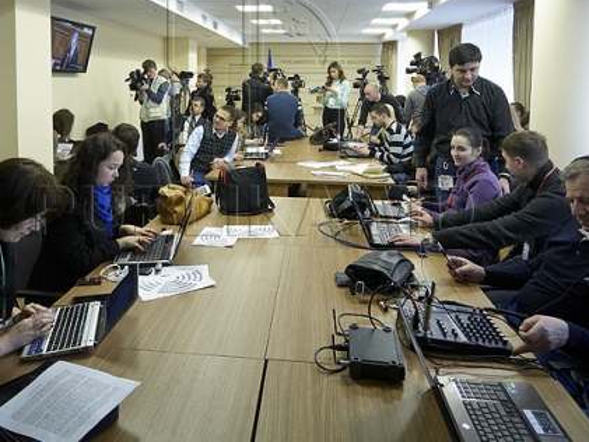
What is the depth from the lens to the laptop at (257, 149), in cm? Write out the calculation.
Edges: (240, 151), (277, 153)
True size parallel to the image plane ≈ 35.6 cm
Size in pixels = √((277 − 240)² + (153 − 151)²) = 37 px
Focal length ≈ 550 px
Depth = focal length × true size ÷ size in pixels = 550 × 35.6 ÷ 37 = 529.2 cm
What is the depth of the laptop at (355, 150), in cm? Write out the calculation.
Edges: (339, 149), (370, 151)
True size parallel to the image plane ≈ 30.4 cm
Size in pixels = √((370 − 339)² + (151 − 149)²) = 31 px
Depth = focal length × true size ÷ size in pixels = 550 × 30.4 ÷ 31 = 539.4 cm
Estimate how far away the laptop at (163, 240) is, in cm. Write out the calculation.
Edges: (115, 263), (193, 192)
True size parallel to the image plane ≈ 41.1 cm
Size in pixels = √((193 − 115)² + (263 − 192)²) = 105 px
Depth = focal length × true size ÷ size in pixels = 550 × 41.1 ÷ 105 = 215.3 cm
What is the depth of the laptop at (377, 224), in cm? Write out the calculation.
Edges: (348, 185), (413, 232)
True size parallel to the image plane ≈ 37.5 cm
Size in pixels = √((413 − 348)² + (232 − 185)²) = 80 px
Depth = focal length × true size ÷ size in pixels = 550 × 37.5 ÷ 80 = 257.8 cm
